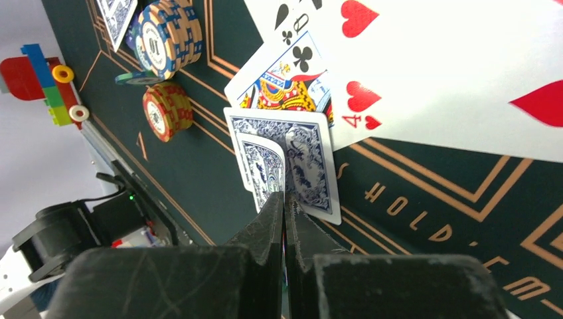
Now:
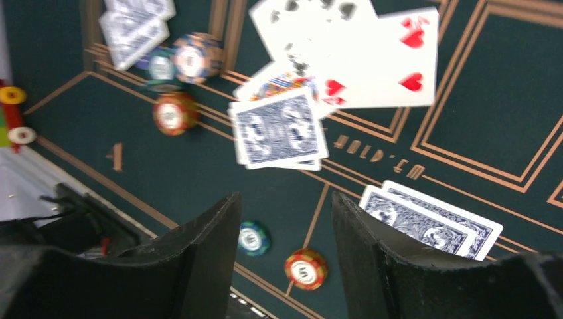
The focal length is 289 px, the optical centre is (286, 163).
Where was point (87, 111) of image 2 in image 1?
[111, 94]
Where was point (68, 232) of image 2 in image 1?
[112, 216]
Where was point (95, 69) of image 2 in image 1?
[105, 47]
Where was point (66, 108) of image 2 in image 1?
[98, 89]
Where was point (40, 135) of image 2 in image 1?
[91, 112]
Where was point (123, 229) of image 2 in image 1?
[161, 217]
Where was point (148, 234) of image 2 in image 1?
[180, 227]
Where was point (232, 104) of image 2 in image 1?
[223, 108]
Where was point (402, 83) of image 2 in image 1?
[520, 103]
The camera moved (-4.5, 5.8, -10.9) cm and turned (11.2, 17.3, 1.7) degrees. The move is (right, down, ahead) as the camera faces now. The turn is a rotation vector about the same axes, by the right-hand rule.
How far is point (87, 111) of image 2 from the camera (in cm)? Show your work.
In image 1: (111, 94)
Lens distortion: small
Corrected for the turn = (111, 94) rotated by (-11.2, -17.3, -1.7) degrees = (-34, 149)
Parallax in x = -34 - 87 = -121 px
Pixels from centre = -34 - 286 = -320 px
Depth = (focal length * move right - pixels from centre * move ahead) / parallax = (289 * (-4.5) - (-320) * (-10.9)) / (-121) = (-1300.5 - 3488) / (-121) = -4788.5 / (-121) = 39.6 cm
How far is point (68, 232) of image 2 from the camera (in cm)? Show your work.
In image 1: (112, 216)
Lens distortion: small
Corrected for the turn = (112, 216) rotated by (-11.2, -17.3, -1.7) degrees = (-57, 313)
Parallax in x = -57 - 68 = -125 px
Pixels from centre = -57 - 286 = -343 px
Depth = (focal length * move right - pixels from centre * move ahead) / parallax = (289 * (-4.5) - (-343) * (-10.9)) / (-125) = (-1300.5 - 3738.7) / (-125) = -5039.2 / (-125) = 40.3 cm
